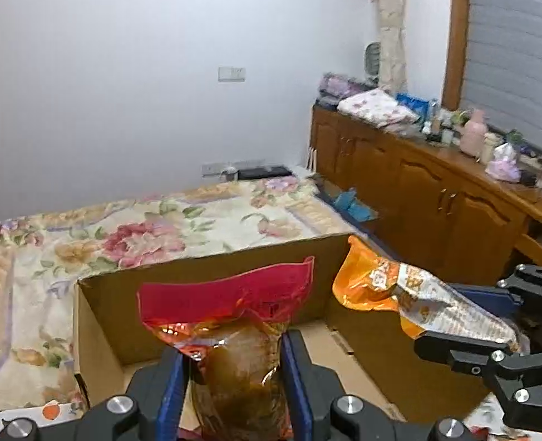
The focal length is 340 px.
Depth to the cardboard box at (108, 326), please.
=> ~0.29 m.
Which is more close to camera, the bed at (130, 237) or the pink pouch at (227, 326)?
=> The pink pouch.
What distance is pixel (412, 204) from the camera at?
=> ~1.60 m.
How far is pixel (139, 221) from where the picture was taken?
=> ~1.12 m.
